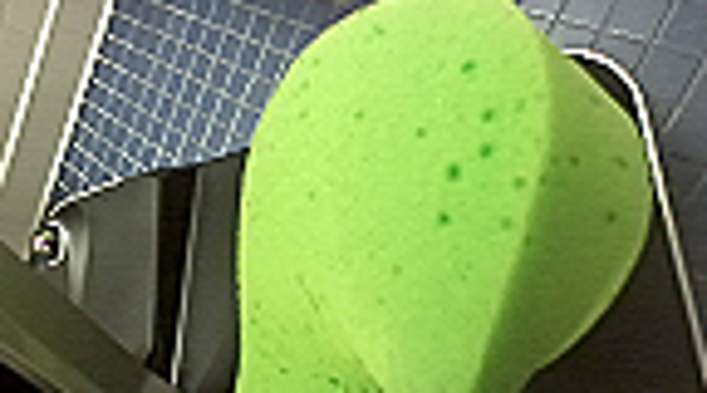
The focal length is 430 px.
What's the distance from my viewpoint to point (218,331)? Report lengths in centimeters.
41.3 centimeters
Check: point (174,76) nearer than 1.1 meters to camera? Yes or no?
yes
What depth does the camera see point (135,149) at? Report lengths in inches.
34.9 inches
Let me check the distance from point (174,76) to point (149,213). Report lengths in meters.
0.493 meters
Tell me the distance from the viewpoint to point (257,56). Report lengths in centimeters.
74.5 centimeters
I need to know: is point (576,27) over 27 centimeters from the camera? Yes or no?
yes
